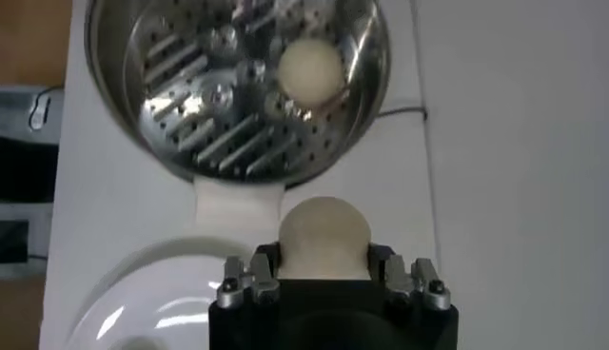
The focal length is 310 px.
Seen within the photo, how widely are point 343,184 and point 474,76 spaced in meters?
0.351

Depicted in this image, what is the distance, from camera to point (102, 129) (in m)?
0.479

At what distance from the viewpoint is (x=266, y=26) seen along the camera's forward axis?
387mm

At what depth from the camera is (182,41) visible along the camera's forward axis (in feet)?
1.209

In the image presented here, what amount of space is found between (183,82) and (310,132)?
16.0 cm

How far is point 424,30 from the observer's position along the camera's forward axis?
600 millimetres

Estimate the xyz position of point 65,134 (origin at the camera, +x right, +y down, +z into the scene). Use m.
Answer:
(-0.370, -0.064, 0.470)

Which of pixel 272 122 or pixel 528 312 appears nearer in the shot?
pixel 272 122

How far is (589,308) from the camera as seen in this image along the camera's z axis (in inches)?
22.31

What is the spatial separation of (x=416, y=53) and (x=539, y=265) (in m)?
0.453

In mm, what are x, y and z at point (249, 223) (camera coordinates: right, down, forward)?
(-56, 45, 301)

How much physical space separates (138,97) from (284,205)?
0.838ft

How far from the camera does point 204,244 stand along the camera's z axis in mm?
475

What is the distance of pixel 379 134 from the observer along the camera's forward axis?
0.549 metres

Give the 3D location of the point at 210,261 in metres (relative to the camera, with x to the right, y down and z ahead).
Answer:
(-0.141, 0.122, 0.450)

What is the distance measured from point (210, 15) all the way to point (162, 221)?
0.298 metres

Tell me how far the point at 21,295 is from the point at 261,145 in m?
1.239

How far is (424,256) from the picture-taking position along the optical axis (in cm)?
52.3

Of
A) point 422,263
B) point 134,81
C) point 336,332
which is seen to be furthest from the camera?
point 134,81

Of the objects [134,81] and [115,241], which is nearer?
[134,81]

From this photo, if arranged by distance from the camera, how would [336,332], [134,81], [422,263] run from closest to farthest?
[336,332] → [422,263] → [134,81]

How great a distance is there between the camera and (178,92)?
0.359 metres

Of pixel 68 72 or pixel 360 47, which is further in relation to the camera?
pixel 68 72
